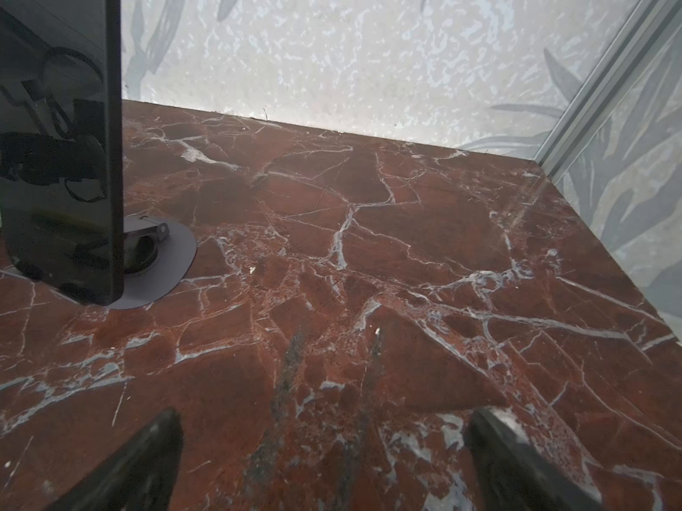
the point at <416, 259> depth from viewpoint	10.1in
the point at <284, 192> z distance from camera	11.2in
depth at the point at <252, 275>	8.4in
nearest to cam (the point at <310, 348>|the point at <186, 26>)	the point at <310, 348>
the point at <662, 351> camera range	9.4in
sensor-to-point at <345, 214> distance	11.0in
